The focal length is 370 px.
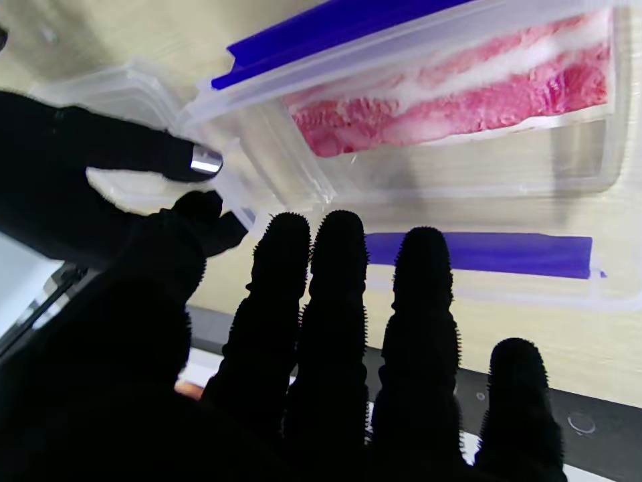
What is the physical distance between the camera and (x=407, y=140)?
0.671ft

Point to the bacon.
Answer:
(455,94)

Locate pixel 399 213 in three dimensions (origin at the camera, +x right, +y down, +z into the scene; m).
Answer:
(0.053, -0.019, 0.255)

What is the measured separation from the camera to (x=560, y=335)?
30.9 centimetres

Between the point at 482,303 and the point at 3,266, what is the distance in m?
0.98

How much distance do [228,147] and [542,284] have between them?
24.4cm

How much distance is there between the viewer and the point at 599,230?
217 millimetres

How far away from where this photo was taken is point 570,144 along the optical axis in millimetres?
183

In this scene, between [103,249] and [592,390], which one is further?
[592,390]

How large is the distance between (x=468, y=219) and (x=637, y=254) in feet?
0.30

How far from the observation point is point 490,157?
0.20 meters

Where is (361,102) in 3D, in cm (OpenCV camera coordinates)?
(2.1, -7.4, 19.8)

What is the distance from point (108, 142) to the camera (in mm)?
152

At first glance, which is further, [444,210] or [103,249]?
[444,210]

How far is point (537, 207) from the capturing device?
0.22 metres

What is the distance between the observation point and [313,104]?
0.21 metres

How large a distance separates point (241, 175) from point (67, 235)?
15.1cm
